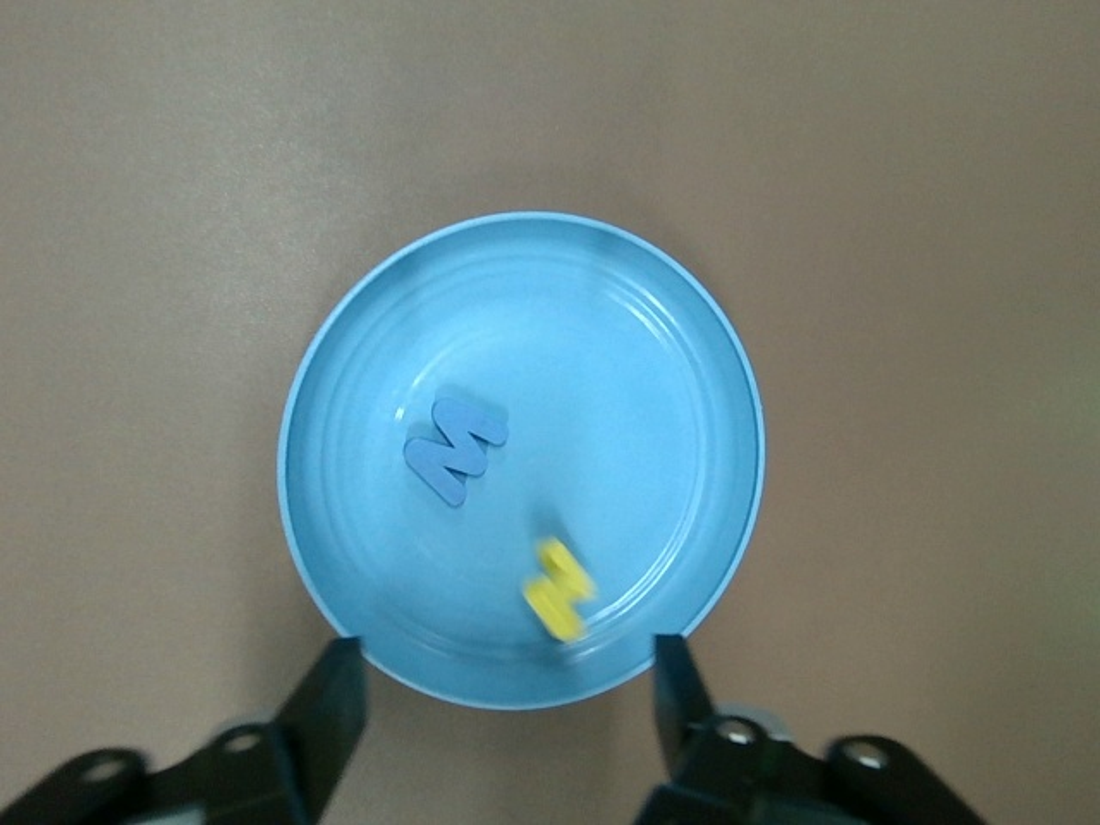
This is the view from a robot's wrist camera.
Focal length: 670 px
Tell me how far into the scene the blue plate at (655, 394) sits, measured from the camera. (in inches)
about 11.6 inches

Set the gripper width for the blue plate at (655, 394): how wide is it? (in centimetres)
about 19.6 centimetres

